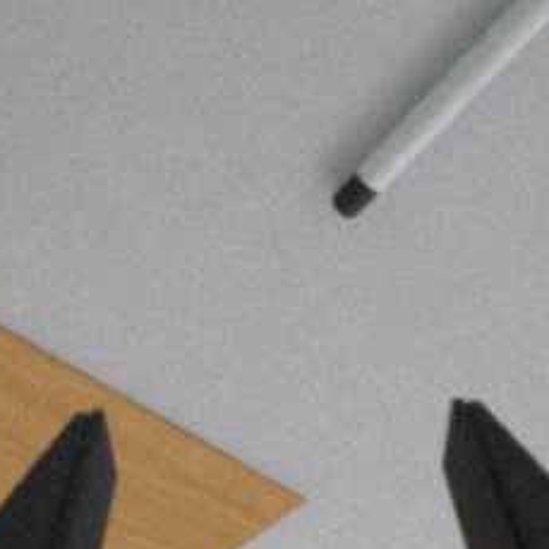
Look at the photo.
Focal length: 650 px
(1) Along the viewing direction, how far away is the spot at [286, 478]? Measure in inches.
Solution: 8.4 inches.
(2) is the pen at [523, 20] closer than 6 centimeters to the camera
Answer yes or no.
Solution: No.
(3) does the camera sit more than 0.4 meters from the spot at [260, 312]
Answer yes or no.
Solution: No.
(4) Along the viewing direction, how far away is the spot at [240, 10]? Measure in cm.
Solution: 12.6 centimeters.
